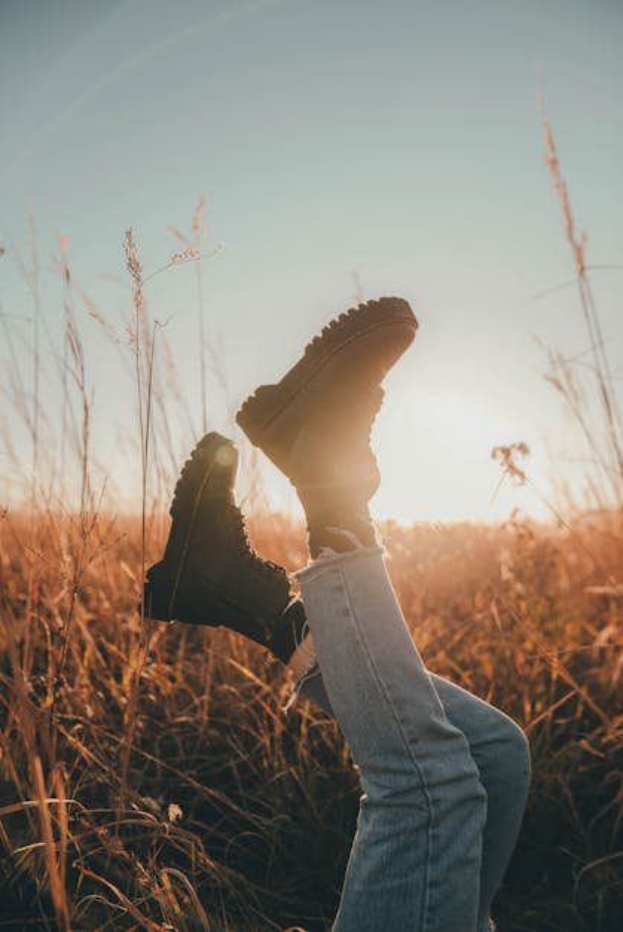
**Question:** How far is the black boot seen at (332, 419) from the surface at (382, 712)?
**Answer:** 0.342 m.

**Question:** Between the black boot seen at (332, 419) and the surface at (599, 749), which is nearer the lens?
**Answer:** The black boot seen at (332, 419).

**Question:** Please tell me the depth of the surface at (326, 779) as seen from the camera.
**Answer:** 1.133 m.

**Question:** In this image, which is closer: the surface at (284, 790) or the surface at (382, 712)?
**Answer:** The surface at (382, 712).

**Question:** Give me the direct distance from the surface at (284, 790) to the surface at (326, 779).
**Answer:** 0.066 m.

